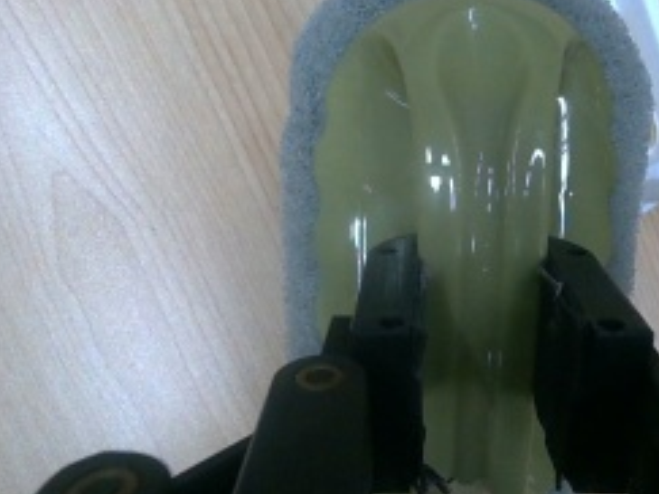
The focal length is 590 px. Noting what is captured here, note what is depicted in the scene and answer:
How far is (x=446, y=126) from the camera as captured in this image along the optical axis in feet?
0.30

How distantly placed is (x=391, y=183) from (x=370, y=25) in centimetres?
2.7

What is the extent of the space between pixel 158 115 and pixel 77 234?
45mm

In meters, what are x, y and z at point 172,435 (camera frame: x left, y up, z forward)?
(0.050, -0.061, 0.199)

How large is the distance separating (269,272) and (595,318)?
13.6 cm

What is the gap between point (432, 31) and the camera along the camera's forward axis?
0.304 feet

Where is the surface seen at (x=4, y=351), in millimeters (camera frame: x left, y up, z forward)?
(98, -32, 194)

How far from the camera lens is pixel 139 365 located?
0.647ft

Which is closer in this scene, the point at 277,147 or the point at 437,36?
the point at 437,36

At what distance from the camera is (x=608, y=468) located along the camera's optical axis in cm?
7.7

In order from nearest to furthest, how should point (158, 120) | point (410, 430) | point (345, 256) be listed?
point (410, 430) → point (345, 256) → point (158, 120)

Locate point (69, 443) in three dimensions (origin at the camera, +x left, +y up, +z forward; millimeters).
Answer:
(80, -62, 197)

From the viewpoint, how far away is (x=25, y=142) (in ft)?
0.63

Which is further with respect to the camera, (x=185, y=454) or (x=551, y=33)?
(x=185, y=454)

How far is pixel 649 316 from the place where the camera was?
0.21 metres

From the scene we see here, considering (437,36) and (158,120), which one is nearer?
(437,36)

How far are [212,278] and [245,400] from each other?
0.04m

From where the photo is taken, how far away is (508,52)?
0.299 ft

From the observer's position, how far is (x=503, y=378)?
9.1cm

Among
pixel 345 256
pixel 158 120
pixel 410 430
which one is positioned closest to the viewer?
pixel 410 430

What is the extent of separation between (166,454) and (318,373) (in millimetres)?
144

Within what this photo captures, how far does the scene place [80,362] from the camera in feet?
0.64

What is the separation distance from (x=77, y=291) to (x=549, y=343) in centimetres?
15.6
